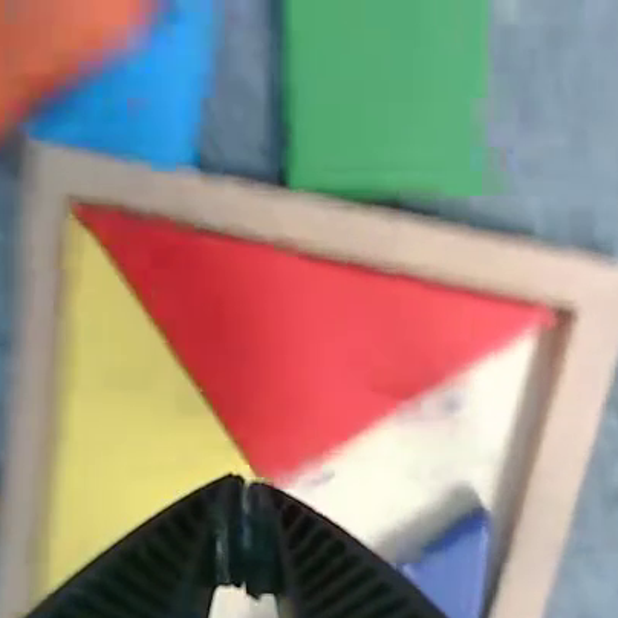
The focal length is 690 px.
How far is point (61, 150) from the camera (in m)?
0.138
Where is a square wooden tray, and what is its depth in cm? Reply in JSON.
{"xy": [322, 225], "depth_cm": 13.4}
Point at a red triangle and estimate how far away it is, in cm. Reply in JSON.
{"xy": [305, 351], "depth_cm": 13.9}
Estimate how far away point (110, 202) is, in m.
0.139
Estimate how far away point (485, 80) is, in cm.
13.2
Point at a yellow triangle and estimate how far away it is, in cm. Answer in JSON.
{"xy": [113, 438], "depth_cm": 15.1}
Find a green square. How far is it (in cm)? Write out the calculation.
Pixel: (386, 91)
Endpoints: (283, 99), (482, 99)
Apparent span = 482 − 283 = 199 px
Actual span ≈ 3.6 cm
Depth = focal length × actual span / apparent span = 690 × 3.6 / 199 = 12.5 cm
